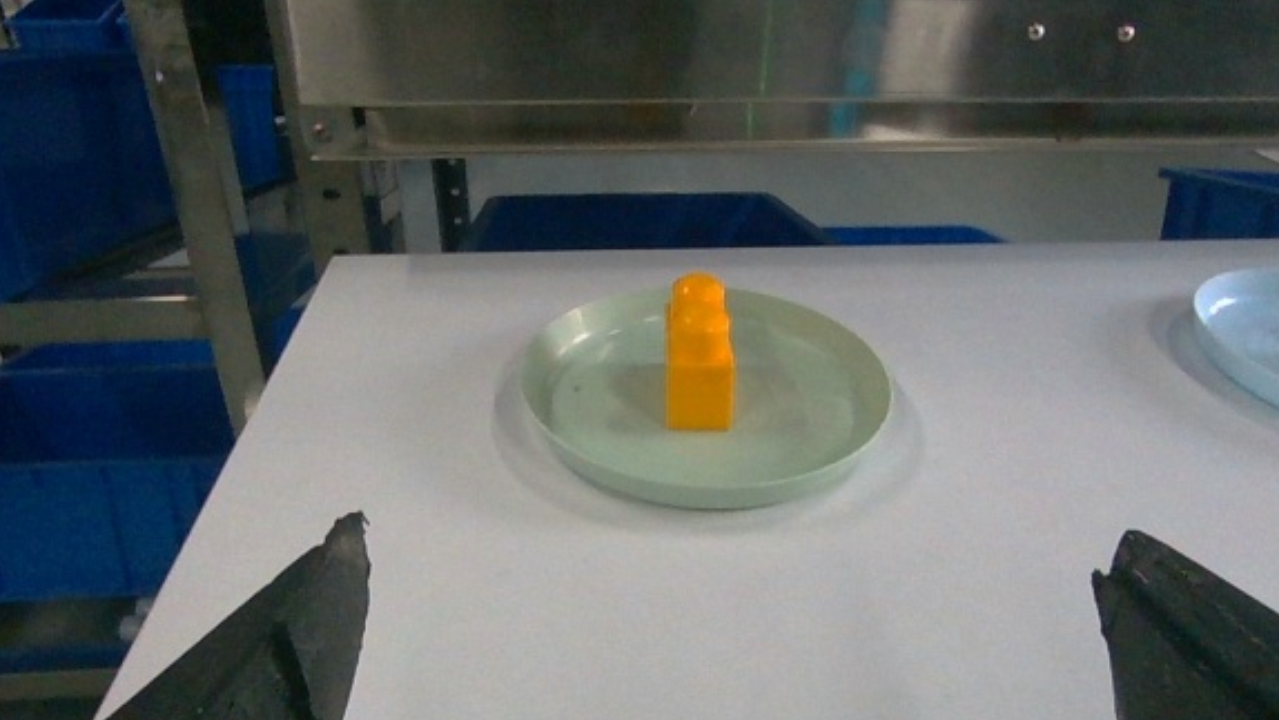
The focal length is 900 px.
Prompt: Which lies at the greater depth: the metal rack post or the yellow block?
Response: metal rack post

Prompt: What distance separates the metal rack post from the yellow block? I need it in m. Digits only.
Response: 0.460

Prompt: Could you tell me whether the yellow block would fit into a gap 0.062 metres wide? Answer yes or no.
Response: yes

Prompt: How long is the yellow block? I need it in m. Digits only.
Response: 0.074

